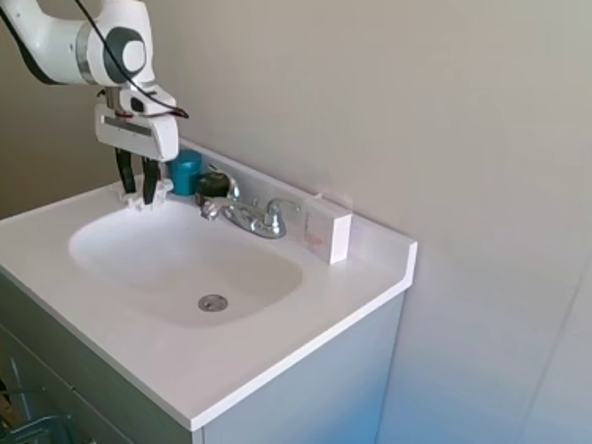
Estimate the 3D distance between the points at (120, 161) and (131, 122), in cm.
9.8
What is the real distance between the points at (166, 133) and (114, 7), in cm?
20.4
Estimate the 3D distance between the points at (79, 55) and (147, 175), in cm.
24.3
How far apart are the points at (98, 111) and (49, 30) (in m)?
0.206
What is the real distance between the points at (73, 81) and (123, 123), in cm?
14.1
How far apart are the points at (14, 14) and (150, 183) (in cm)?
34.6
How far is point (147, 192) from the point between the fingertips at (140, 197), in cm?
4.4
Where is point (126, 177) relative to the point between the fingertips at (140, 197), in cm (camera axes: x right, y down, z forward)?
-2.6, -3.8, -0.5
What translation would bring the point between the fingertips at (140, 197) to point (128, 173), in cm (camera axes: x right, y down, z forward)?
-2.3, -4.4, -0.5
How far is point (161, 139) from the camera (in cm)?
104.3
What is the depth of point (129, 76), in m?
0.966
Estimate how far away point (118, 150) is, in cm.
114.8
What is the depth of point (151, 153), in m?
1.072
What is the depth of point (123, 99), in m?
1.039
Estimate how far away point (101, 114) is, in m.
1.131
